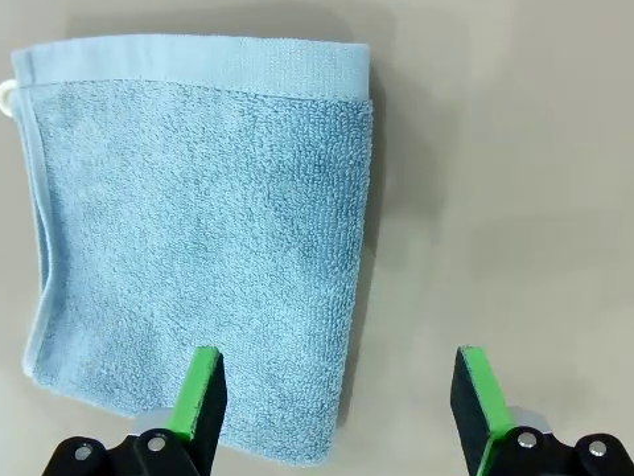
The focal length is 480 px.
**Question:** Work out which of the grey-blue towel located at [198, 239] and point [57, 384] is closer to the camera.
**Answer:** The grey-blue towel located at [198, 239]

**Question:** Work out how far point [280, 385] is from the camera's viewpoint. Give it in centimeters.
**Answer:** Approx. 20 centimeters

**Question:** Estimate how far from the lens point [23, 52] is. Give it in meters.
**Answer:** Approx. 0.18 meters

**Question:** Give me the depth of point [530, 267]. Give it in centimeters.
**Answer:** Approx. 17 centimeters

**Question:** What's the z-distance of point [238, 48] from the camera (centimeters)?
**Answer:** Approx. 16 centimeters

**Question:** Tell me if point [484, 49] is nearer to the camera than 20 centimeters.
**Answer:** Yes

